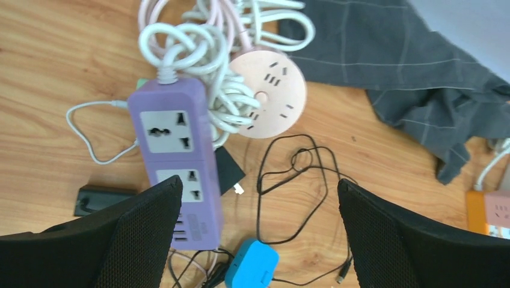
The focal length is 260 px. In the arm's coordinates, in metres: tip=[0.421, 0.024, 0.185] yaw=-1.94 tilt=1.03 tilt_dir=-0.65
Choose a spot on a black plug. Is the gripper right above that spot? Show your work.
Black plug: pixel (230, 174)
Going straight down, the gripper lands at: (200, 173)
Gap right in the image ≈ 0.028 m
Gap up in the image ≈ 0.000 m
Image right, in the arm's axes = (cos(yaw), sin(yaw)) = (cos(-1.94), sin(-1.94)) = (-0.361, -0.933)
Image up, in the arm's axes = (-sin(yaw), cos(yaw)) = (0.933, -0.361)
Move = gap right × image right + gap up × image up = 0.028 × (-0.361, -0.933) + 0.000 × (0.933, -0.361) = (-0.010, -0.026) m
Target = tip + move = (0.421, 0.024) + (-0.010, -0.026) = (0.411, -0.002) m
Length of the move = √((-0.010)² + (-0.026)²) = 0.028 m
Lined up (within 0.02 m)? 0.028 ≥ 0.02, so no
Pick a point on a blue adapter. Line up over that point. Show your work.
Blue adapter: pixel (252, 264)
Going straight down, the gripper lands at: (200, 173)
Gap right in the image ≈ 0.061 m
Gap up in the image ≈ -0.105 m
Image right, in the arm's axes = (cos(yaw), sin(yaw)) = (cos(-1.94), sin(-1.94)) = (-0.361, -0.933)
Image up, in the arm's axes = (-sin(yaw), cos(yaw)) = (0.933, -0.361)
Move = gap right × image right + gap up × image up = 0.061 × (-0.361, -0.933) + (-0.105) × (0.933, -0.361) = (-0.120, -0.019) m
Target = tip + move = (0.421, 0.024) + (-0.120, -0.019) = (0.301, 0.005) m
Length of the move = √((-0.120)² + (-0.019)²) = 0.121 m
Lined up before the move (within 0.02 m)? 0.121 ≥ 0.02, so no
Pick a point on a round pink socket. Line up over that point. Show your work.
Round pink socket: pixel (268, 92)
Going straight down, the gripper lands at: (200, 173)
Gap right in the image ≈ 0.061 m
Gap up in the image ≈ 0.090 m
Image right, in the arm's axes = (cos(yaw), sin(yaw)) = (cos(-1.94), sin(-1.94)) = (-0.361, -0.933)
Image up, in the arm's axes = (-sin(yaw), cos(yaw)) = (0.933, -0.361)
Move = gap right × image right + gap up × image up = 0.061 × (-0.361, -0.933) + 0.090 × (0.933, -0.361) = (0.062, -0.089) m
Target = tip + move = (0.421, 0.024) + (0.062, -0.089) = (0.483, -0.065) m
Length of the move = √(0.062² + (-0.089)²) = 0.108 m
Lined up before the move (within 0.02 m)? 0.108 ≥ 0.02, so no
